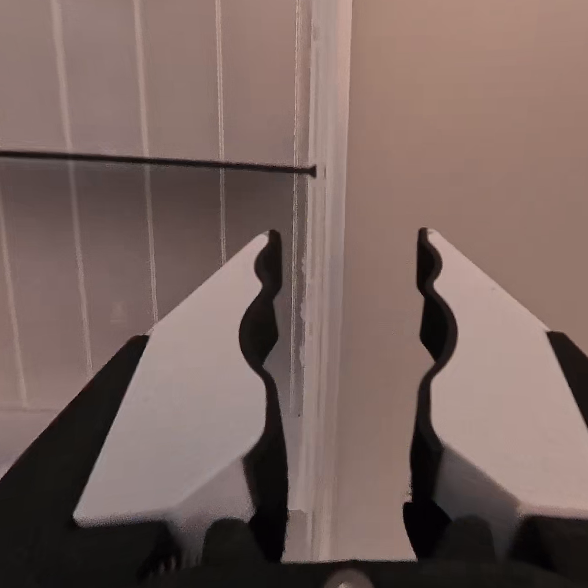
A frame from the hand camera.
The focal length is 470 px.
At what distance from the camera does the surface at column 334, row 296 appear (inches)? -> 6.0 inches
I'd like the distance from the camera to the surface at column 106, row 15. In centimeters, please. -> 21.1 centimeters
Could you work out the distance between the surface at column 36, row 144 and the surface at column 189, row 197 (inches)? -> 2.8 inches
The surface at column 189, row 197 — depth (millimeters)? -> 231 millimeters
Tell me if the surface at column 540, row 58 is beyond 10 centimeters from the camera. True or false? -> True
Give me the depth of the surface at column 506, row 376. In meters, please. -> 0.080 meters
